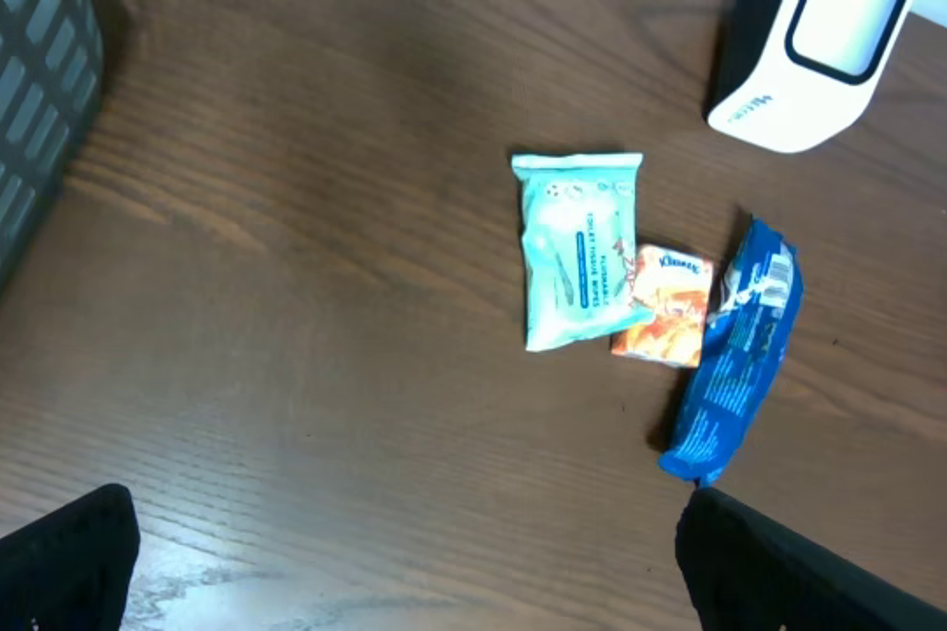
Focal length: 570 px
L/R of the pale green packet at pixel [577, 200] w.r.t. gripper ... right
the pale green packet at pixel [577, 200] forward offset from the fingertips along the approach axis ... 0.293 m
